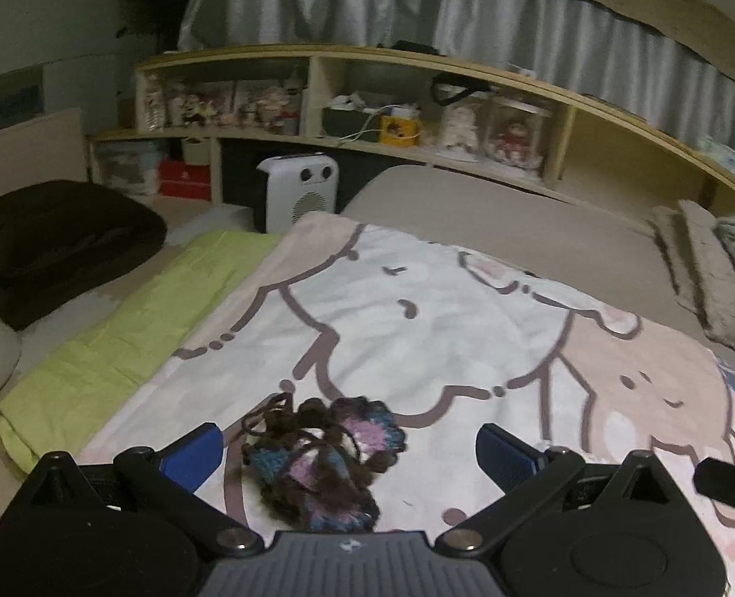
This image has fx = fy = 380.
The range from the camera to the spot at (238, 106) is 114.2cm.
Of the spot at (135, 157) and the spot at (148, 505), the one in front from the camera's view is the spot at (148, 505).
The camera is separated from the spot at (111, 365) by 45.1cm.
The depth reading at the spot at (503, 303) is 45.5cm.
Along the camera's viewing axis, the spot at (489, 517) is 6.4cm out.
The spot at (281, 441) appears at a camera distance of 19.6cm.
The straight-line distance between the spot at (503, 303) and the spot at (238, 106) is 112.9cm.
